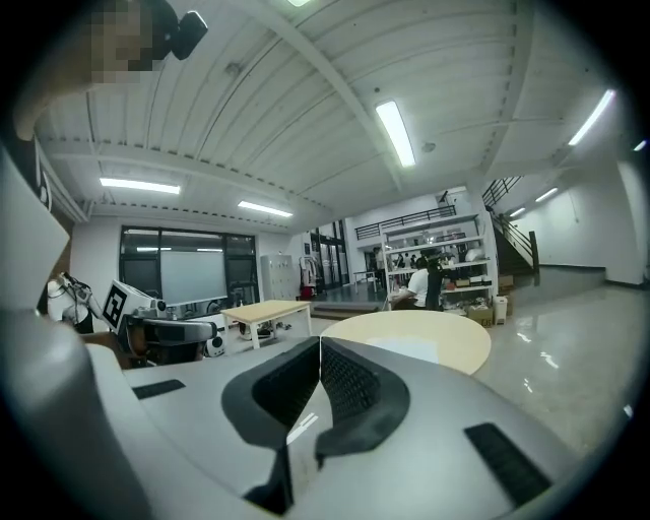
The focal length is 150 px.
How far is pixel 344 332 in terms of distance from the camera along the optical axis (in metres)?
0.883

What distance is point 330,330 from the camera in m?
0.919
